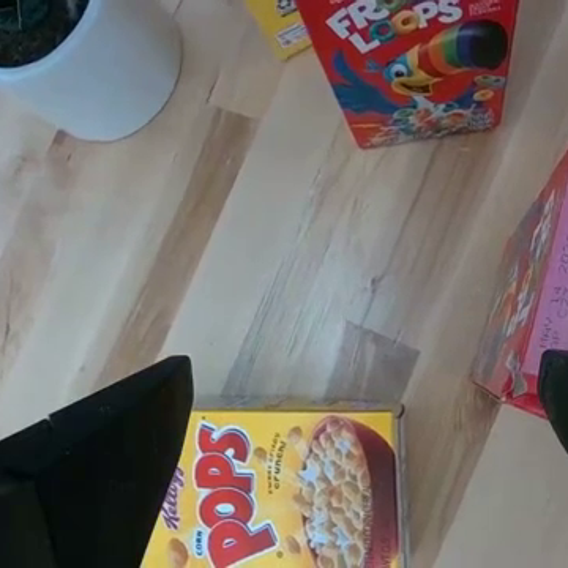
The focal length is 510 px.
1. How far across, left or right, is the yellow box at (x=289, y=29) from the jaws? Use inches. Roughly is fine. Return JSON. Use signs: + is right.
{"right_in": -1}
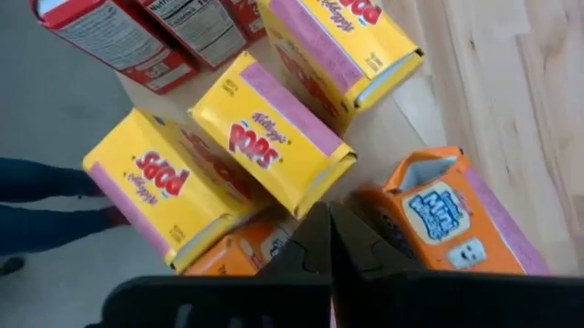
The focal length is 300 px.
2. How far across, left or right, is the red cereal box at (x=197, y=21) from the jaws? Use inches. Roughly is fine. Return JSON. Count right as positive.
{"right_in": -3}
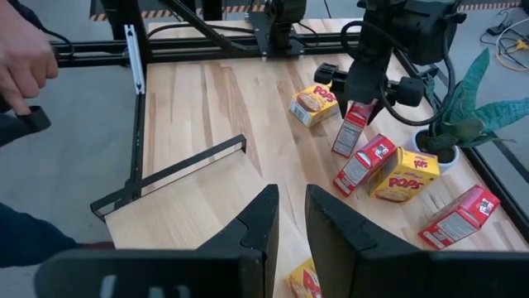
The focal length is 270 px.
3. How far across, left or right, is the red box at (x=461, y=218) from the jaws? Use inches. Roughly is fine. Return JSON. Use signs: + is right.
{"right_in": 11}
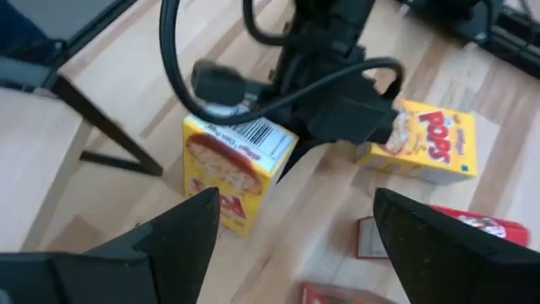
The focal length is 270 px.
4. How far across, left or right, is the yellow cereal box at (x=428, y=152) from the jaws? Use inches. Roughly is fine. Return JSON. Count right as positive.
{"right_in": 6}
